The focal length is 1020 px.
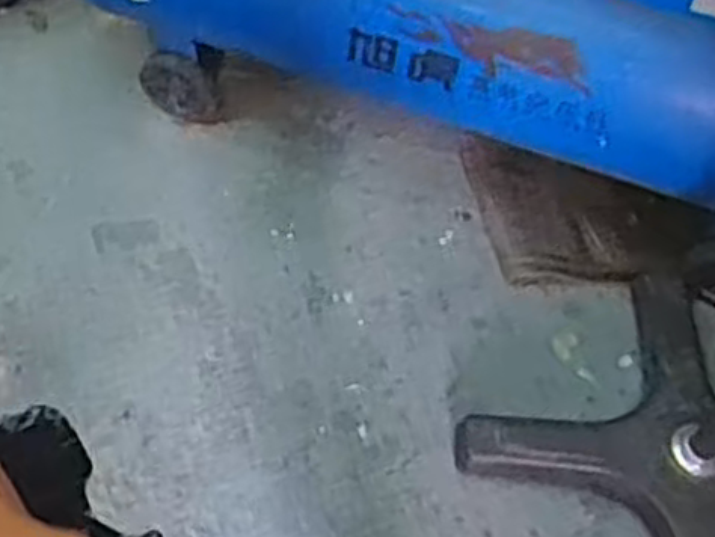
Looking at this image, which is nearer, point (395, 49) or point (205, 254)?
point (395, 49)

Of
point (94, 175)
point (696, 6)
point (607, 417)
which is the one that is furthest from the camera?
point (94, 175)

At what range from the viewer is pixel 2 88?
1.80 metres

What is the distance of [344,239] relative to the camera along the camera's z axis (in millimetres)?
1739

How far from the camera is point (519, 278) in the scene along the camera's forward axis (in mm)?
1737

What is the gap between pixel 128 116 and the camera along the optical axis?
1.79 m

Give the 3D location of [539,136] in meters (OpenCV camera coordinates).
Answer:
(0.272, -0.200, 1.556)

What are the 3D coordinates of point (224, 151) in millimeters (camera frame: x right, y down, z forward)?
(-239, -209, 1810)

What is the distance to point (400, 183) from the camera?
5.812 feet

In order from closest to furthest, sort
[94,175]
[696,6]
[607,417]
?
[696,6] < [607,417] < [94,175]

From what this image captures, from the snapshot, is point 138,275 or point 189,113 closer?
point 138,275

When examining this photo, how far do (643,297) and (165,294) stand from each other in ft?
2.51

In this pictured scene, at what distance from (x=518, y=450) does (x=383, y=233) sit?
0.44m

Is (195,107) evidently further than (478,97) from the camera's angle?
Yes

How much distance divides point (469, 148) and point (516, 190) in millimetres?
115

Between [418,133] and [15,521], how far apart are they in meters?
1.48

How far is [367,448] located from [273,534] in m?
0.18

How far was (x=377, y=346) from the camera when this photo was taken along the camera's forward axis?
160.8 cm

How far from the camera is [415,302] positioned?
1661 millimetres

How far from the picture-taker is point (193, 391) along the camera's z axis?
1.54m

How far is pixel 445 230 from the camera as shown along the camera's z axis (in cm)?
173.3

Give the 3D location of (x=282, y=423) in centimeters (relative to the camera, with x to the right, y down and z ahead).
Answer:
(-11.2, 22.6, 153.7)

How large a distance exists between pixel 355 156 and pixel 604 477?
0.68m
